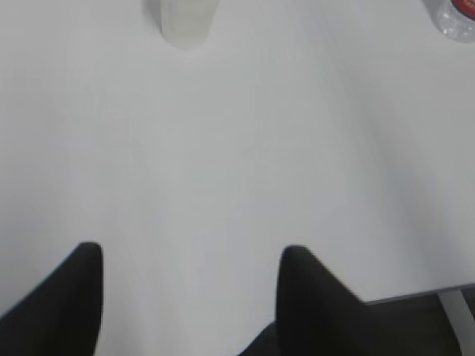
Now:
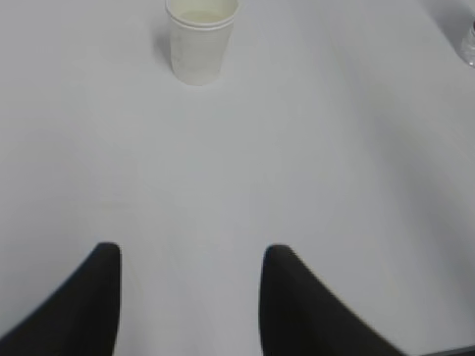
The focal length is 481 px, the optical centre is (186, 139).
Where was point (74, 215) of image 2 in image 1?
[70, 173]
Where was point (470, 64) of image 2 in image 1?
[444, 33]
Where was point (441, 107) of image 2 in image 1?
[412, 76]
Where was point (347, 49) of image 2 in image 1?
[330, 16]
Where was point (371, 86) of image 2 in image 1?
[349, 54]
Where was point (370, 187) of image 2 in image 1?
[341, 151]
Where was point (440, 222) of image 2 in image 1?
[400, 184]
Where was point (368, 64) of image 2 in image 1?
[348, 31]
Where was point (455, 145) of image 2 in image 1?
[421, 113]
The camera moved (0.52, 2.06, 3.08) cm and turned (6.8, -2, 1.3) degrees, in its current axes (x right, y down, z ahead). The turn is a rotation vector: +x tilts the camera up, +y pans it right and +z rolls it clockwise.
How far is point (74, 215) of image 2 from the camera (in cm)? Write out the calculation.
Same point in image 1: (70, 173)
Lens distortion: small
Corrected for the turn = (70, 173) rotated by (-6.8, 2, -1.3) degrees = (87, 233)
Parallax in y = 233 - 215 = 18 px
Pixels from centre = 233 - 139 = 94 px
Depth = (focal length * move down - pixels from centre * move ahead) / parallax = (481 * 2.06 - 94 * 3.08) / 18 = (990.86 - 289.52) / 18 = 701.34 / 18 = 39.0 cm
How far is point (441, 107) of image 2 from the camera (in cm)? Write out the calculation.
Same point in image 1: (412, 76)
Lens distortion: small
Corrected for the turn = (412, 76) rotated by (-6.8, 2, -1.3) degrees = (430, 128)
Parallax in y = 128 - 107 = 21 px
Pixels from centre = 128 - 139 = -11 px
Depth = (focal length * move down - pixels from centre * move ahead) / parallax = (481 * 2.06 - (-11) * 3.08) / 21 = (990.86 - (-33.88)) / 21 = 1024.74 / 21 = 48.8 cm
